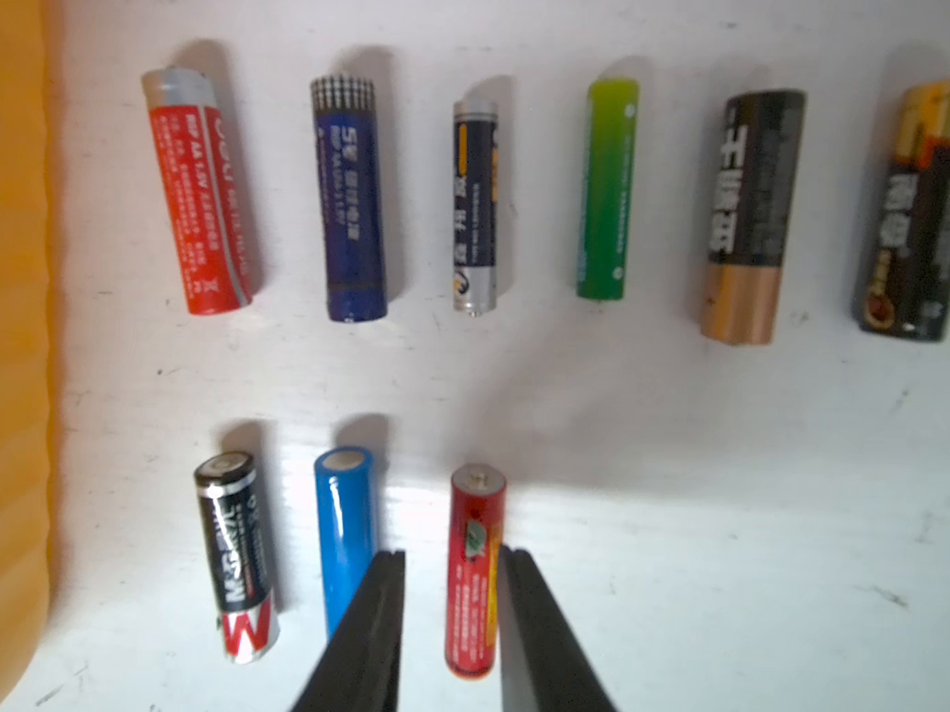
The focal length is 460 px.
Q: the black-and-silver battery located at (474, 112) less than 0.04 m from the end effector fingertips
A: Nope.
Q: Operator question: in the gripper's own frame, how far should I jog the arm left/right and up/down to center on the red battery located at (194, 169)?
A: Left 0.052 m and up 0.070 m.
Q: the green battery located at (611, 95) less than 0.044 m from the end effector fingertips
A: Nope.
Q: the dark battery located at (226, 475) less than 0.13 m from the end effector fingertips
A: Yep.
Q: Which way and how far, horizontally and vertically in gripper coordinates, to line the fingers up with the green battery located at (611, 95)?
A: Right 0.033 m and up 0.083 m.
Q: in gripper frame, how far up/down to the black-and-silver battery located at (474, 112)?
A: Up 0.080 m.
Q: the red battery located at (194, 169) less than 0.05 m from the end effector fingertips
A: Nope.
